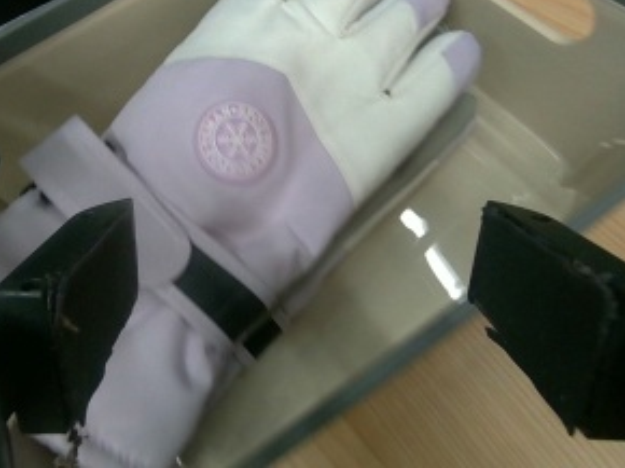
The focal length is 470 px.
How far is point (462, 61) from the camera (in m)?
0.191
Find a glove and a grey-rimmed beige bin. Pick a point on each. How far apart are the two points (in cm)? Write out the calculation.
Glove: at (307, 85), depth ≈ 17.8 cm
Grey-rimmed beige bin: at (587, 108), depth ≈ 19.6 cm
Offset across the image ≈ 12.0 cm
Depth offset = 19.6 − 17.8 = 1.8 cm
Straight-line distance = √(offset across the image² + depth offset²) = √(12.0² + 1.8²) = 12.1 cm
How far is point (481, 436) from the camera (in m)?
0.181
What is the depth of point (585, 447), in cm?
17.5
